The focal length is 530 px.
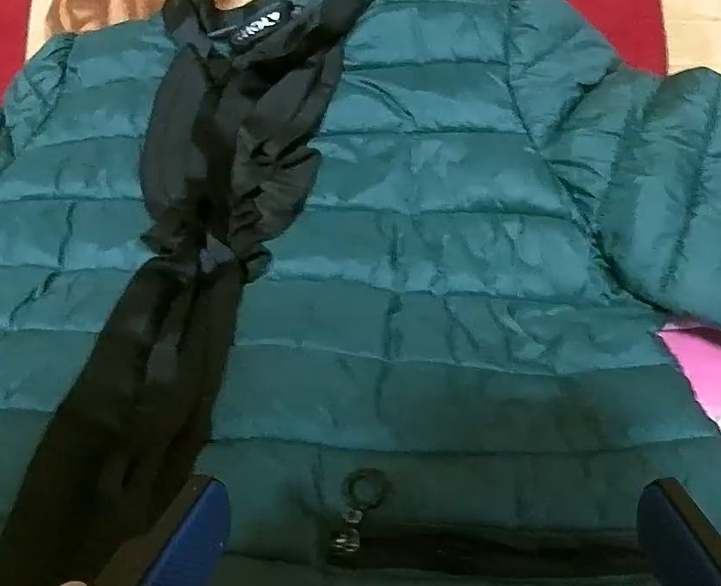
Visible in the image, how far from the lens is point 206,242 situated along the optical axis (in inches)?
10.33

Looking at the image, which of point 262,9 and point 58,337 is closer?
point 58,337

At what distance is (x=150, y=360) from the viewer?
0.707 feet

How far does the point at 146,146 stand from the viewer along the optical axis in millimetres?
306

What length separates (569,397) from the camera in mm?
193

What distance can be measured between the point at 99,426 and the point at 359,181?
0.181 meters

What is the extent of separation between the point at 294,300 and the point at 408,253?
62mm

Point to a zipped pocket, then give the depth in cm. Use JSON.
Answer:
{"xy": [489, 553], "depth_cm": 14.3}

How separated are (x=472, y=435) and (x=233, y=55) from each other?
281mm

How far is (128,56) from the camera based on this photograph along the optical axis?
33.6 centimetres

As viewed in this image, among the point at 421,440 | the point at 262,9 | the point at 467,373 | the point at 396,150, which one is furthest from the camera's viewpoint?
the point at 262,9

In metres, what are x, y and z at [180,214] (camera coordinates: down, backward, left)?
(-0.043, -0.275, 0.098)

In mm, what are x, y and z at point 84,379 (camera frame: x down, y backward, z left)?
(34, -201, 118)

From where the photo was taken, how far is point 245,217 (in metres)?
0.272

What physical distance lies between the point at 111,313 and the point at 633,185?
264mm

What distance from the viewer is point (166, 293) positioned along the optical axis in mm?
242

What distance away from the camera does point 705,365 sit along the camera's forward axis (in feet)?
0.748

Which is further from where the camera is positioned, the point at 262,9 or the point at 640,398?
the point at 262,9

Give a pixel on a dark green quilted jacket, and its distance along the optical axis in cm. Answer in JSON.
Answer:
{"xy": [464, 278], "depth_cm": 25.3}
